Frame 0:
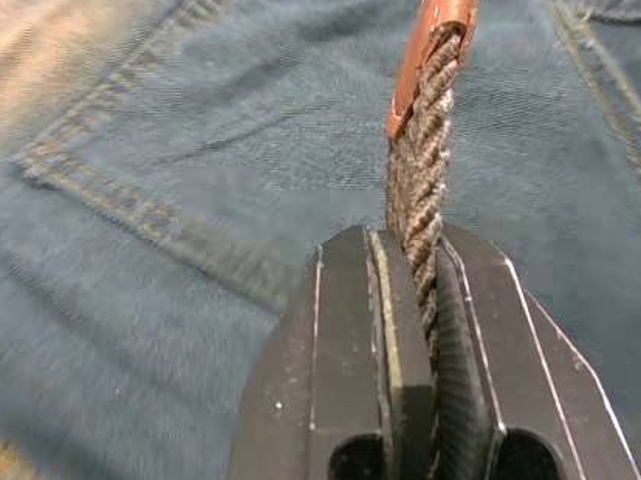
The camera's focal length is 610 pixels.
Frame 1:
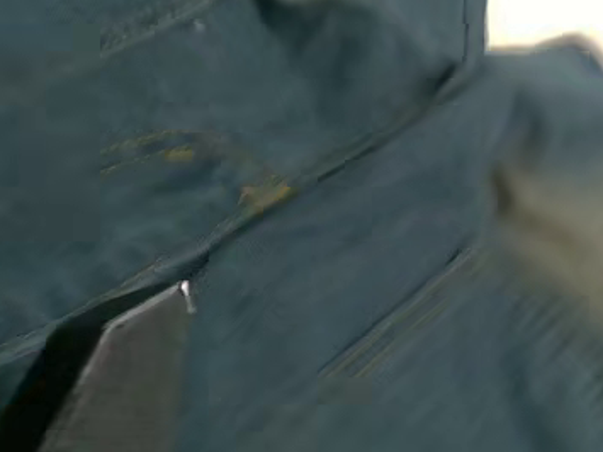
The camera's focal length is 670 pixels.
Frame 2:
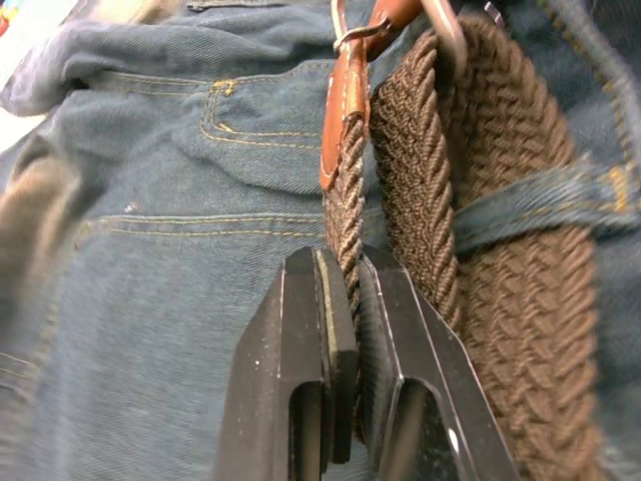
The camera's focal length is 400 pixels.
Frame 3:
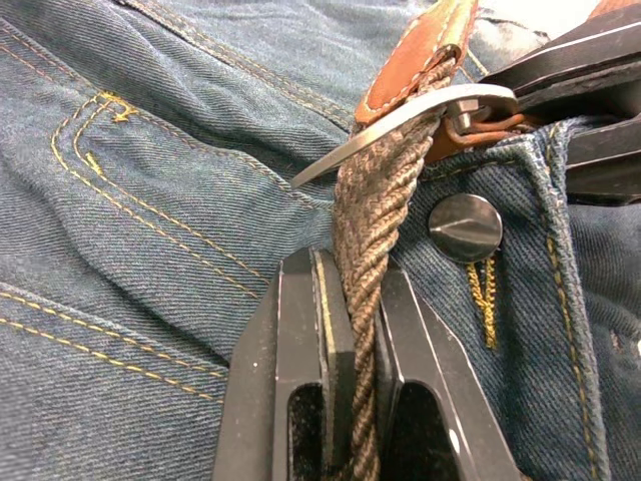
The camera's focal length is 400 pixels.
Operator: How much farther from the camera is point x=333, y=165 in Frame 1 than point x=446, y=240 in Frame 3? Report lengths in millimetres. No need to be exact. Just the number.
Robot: 158
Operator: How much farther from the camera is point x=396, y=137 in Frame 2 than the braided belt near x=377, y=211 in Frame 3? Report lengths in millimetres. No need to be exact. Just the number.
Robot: 26
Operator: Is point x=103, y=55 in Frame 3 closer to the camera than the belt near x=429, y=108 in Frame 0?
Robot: no
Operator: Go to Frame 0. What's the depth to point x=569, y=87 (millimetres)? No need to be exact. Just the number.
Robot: 169
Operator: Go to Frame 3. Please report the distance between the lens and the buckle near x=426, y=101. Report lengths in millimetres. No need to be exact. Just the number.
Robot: 68
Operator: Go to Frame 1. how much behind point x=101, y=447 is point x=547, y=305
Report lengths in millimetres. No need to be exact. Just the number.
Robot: 191
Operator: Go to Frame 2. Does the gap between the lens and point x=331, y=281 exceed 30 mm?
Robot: yes
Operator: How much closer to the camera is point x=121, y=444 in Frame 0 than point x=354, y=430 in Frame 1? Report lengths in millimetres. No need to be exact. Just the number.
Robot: 67
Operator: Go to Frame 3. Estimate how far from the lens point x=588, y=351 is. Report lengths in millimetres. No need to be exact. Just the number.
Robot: 73
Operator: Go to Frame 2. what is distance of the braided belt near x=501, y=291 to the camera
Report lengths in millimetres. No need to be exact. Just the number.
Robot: 86
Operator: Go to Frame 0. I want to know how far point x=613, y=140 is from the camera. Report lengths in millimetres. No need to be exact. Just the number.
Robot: 155
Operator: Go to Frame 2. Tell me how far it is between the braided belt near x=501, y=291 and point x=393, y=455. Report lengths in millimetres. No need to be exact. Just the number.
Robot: 43
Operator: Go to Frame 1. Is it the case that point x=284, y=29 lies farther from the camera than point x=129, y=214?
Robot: yes
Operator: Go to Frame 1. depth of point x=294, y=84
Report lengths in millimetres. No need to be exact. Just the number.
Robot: 268
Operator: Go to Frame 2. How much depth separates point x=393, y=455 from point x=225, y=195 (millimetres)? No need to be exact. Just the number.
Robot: 107
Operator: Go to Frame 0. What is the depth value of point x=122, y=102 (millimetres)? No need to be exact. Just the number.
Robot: 198
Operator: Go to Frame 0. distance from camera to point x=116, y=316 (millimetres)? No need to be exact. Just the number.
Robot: 145
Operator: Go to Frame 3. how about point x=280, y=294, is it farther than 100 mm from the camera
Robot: no
